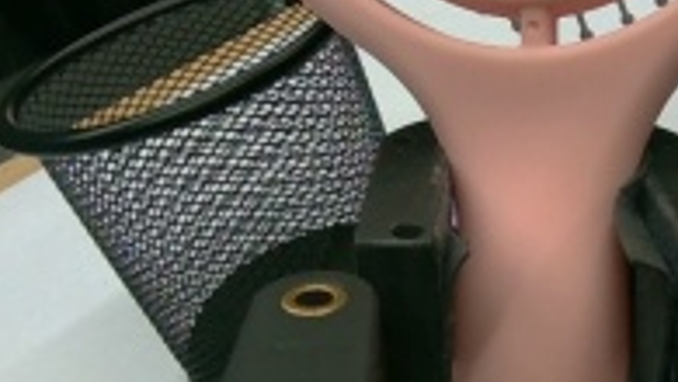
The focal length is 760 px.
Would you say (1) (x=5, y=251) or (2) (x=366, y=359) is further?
(1) (x=5, y=251)

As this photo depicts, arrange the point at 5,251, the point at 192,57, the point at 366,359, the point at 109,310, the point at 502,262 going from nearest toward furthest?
the point at 366,359, the point at 502,262, the point at 192,57, the point at 109,310, the point at 5,251

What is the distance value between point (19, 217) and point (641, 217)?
0.36 metres

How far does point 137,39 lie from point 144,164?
72 millimetres

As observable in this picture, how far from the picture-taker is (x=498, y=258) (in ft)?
0.28

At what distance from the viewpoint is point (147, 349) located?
26.6 cm

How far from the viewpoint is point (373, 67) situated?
39.5 cm

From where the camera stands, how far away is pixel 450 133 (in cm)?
8.7

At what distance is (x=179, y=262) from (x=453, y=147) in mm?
120

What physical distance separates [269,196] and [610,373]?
109mm

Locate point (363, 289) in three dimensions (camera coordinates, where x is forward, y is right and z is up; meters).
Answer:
(0.075, 0.003, -0.010)

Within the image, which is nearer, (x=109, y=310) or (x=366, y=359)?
(x=366, y=359)

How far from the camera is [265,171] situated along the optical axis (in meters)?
0.17

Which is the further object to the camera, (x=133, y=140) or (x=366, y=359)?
(x=133, y=140)

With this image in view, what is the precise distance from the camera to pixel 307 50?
6.68 inches

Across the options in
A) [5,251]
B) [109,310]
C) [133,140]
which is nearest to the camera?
[133,140]

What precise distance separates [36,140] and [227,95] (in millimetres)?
44

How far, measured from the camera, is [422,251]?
0.241 feet

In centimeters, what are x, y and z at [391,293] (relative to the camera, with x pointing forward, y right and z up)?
(7.6, 0.5, -1.0)

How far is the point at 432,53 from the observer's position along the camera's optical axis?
86mm

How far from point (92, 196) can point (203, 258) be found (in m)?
0.03

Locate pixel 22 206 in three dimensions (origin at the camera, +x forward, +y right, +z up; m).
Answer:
(0.397, -0.150, -0.008)

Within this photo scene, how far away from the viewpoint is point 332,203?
188 millimetres
